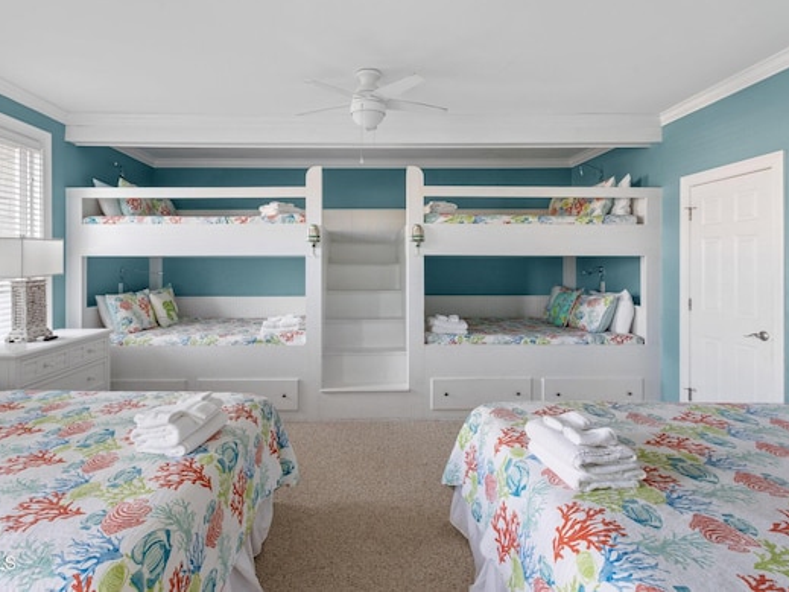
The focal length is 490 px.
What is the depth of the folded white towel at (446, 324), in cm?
392.8
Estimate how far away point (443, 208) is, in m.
3.88
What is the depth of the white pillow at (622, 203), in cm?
397.5
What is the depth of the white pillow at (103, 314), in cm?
409.0
